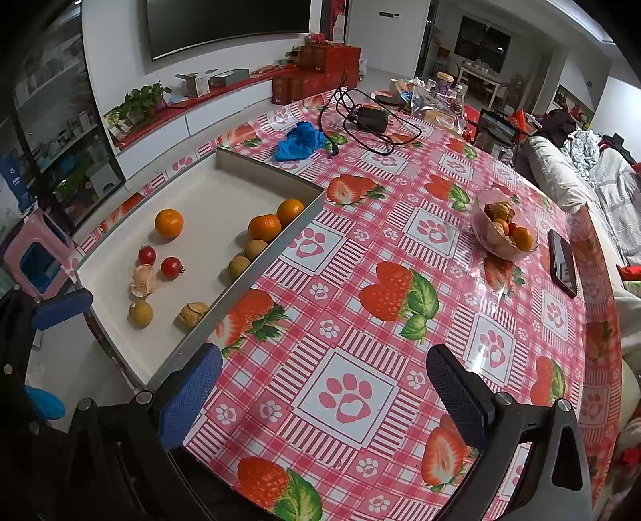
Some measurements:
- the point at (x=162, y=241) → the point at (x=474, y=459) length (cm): 43
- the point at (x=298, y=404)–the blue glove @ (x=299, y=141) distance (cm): 41
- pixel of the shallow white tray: (x=200, y=188)
